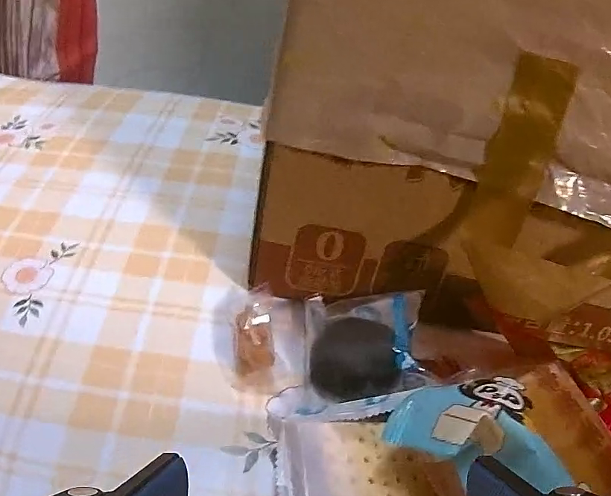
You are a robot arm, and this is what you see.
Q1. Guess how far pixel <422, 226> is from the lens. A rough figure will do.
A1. From the viewpoint of this photo, pixel <422, 226> is 269 millimetres away.

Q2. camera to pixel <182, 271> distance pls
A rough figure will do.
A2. Pixel <182, 271> has a depth from the camera of 309 millimetres.

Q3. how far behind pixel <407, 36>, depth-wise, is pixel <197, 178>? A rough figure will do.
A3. From the viewpoint, pixel <197, 178> is farther than pixel <407, 36> by approximately 176 millimetres.

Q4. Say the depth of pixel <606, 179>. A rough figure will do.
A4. In this image, the depth of pixel <606, 179> is roughly 239 millimetres.

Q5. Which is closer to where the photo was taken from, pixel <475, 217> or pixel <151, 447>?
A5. Comparing pixel <475, 217> with pixel <151, 447>, the nearer to the camera is pixel <151, 447>.

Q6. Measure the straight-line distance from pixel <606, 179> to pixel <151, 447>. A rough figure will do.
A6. Between pixel <606, 179> and pixel <151, 447>, the distance is 243 millimetres.

